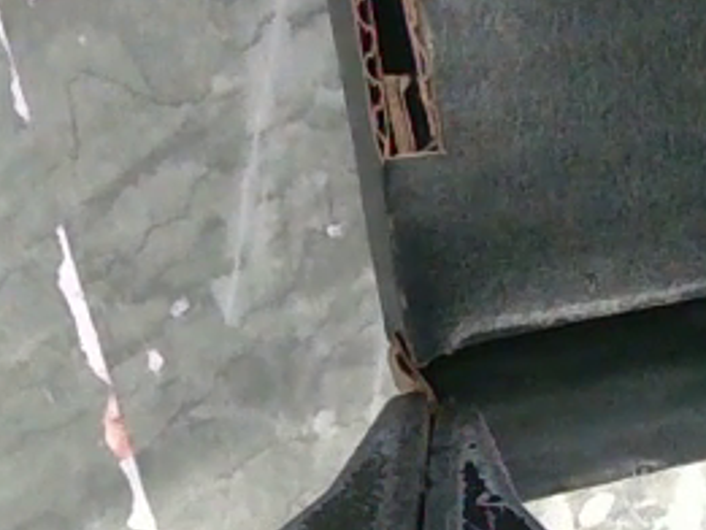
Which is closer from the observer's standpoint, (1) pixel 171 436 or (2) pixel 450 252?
(2) pixel 450 252

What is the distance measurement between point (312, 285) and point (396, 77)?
0.072m

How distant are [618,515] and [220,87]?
11.8 centimetres

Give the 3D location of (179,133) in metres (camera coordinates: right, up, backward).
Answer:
(-0.026, 0.020, -0.186)

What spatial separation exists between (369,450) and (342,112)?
87 mm

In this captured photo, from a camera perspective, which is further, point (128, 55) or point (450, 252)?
point (128, 55)

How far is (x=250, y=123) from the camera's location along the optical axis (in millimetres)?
191

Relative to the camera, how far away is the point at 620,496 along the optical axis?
0.234 m

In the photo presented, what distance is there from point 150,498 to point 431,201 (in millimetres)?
83

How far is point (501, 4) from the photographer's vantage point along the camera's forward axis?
0.433 feet

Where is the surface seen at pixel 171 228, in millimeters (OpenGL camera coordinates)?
(-28, 6, -187)

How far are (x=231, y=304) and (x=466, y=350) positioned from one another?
2.29 inches

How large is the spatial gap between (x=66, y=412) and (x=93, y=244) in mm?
26

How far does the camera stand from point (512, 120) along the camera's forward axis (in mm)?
133

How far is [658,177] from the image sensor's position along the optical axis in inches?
5.30

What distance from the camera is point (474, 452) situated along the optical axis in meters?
0.120

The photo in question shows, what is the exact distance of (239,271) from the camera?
0.193m

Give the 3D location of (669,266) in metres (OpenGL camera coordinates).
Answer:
(0.038, 0.000, -0.136)

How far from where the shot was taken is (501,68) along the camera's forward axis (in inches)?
5.21

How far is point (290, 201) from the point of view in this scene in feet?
0.642
